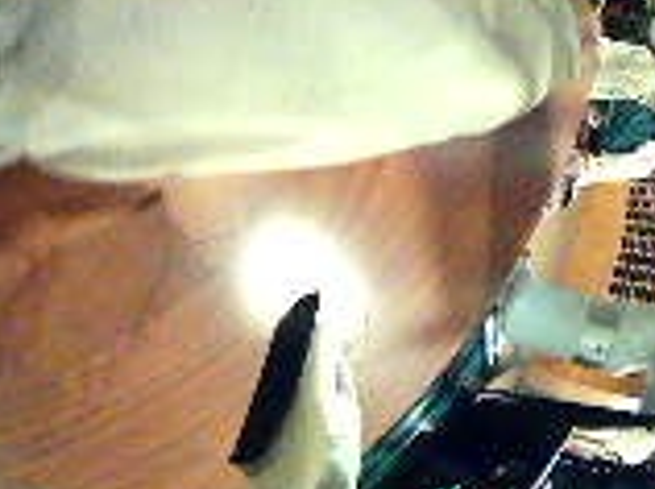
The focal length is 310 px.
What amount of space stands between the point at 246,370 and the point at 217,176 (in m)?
0.07

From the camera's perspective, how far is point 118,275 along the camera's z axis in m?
0.07

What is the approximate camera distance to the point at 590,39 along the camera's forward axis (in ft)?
1.31

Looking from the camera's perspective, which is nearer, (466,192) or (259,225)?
(259,225)

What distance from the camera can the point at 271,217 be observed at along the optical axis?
3.76 inches

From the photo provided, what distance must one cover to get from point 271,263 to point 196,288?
0.079ft

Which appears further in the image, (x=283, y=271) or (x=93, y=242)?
(x=283, y=271)

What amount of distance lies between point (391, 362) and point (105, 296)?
138 millimetres

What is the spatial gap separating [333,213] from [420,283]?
0.245 feet

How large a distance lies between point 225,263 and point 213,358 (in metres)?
0.03

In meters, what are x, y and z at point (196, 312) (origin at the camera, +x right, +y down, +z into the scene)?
(-0.037, 0.022, 0.091)

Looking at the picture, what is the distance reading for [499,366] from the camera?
484 mm

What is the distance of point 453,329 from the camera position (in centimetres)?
21.0

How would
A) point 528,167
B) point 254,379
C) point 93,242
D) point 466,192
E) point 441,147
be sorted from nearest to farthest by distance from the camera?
point 93,242 < point 254,379 < point 441,147 < point 466,192 < point 528,167

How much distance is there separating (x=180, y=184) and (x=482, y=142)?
0.16 metres

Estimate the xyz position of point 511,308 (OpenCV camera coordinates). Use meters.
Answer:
(0.244, 0.103, 0.408)

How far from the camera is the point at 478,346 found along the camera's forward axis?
16.58 inches

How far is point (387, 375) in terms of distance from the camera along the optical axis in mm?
172

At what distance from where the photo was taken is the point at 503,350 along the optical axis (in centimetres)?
47.2

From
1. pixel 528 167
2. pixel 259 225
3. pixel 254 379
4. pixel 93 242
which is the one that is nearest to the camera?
pixel 93 242

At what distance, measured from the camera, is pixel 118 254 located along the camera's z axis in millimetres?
72

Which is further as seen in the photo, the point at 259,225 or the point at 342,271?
the point at 342,271

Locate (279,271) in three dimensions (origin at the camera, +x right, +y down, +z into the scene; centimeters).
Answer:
(-1.5, 0.9, 10.4)
